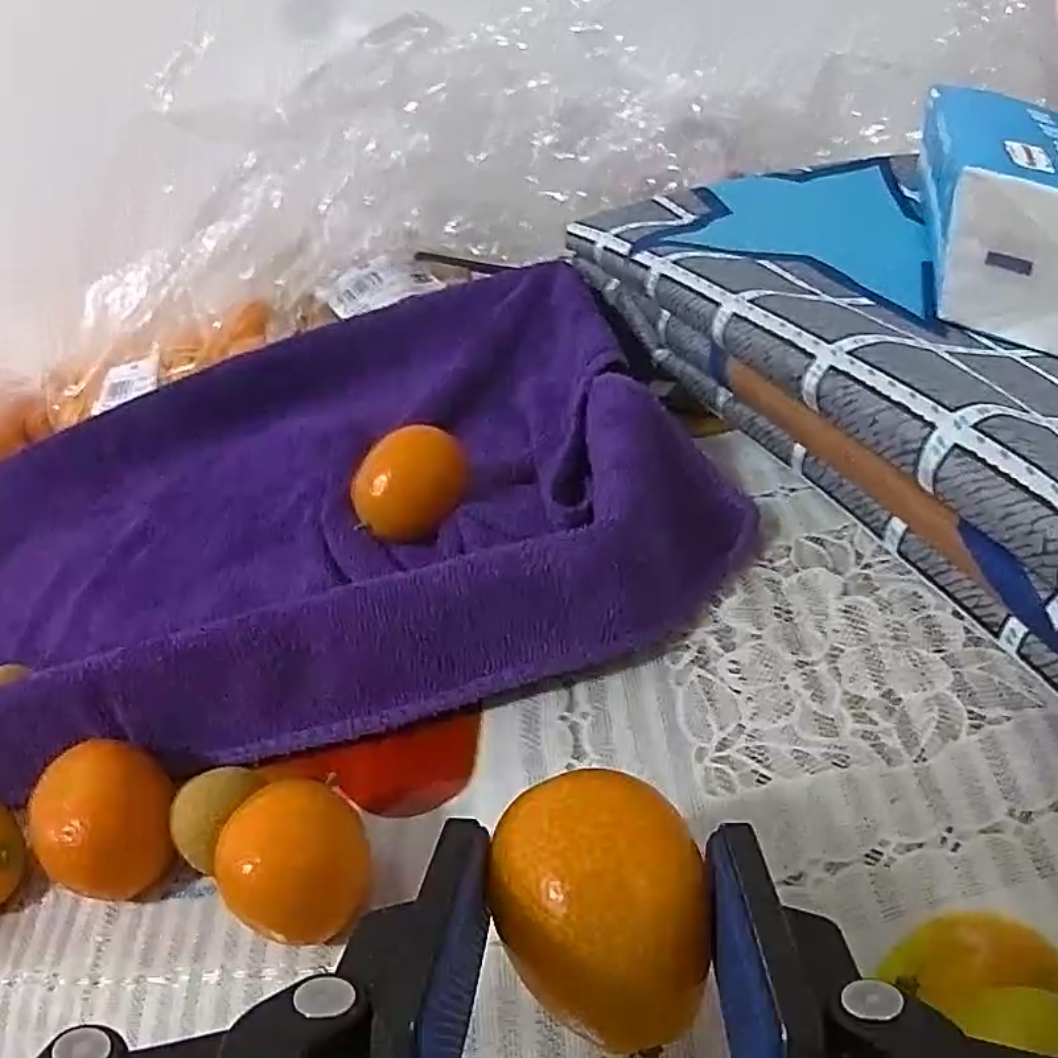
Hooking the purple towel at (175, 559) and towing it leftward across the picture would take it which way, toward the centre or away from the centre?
away from the centre
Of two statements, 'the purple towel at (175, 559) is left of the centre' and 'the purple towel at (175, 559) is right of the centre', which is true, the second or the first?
the first
